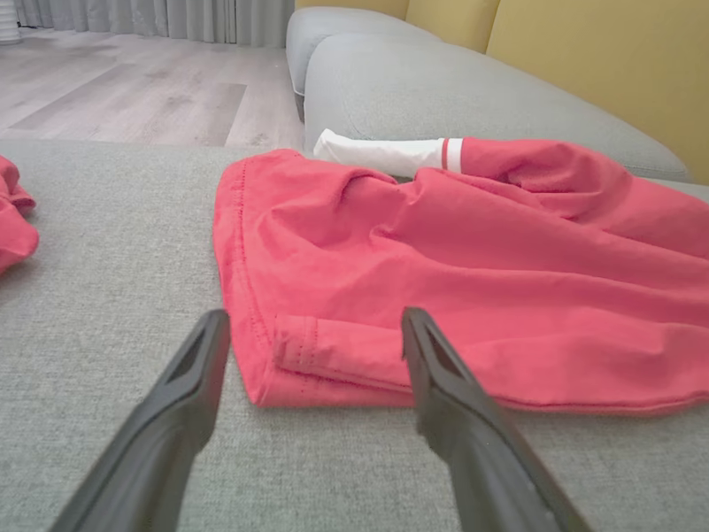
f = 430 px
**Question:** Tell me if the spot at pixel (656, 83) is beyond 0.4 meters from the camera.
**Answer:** Yes.

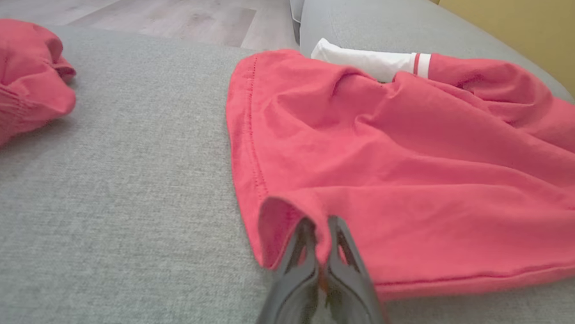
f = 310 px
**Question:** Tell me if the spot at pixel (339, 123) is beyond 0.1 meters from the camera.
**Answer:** Yes.

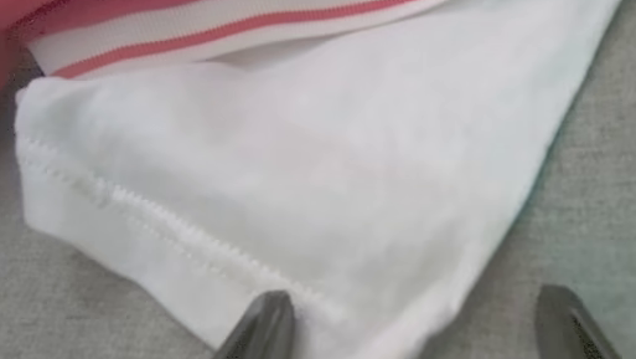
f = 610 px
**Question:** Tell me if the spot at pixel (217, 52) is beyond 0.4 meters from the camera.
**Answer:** No.

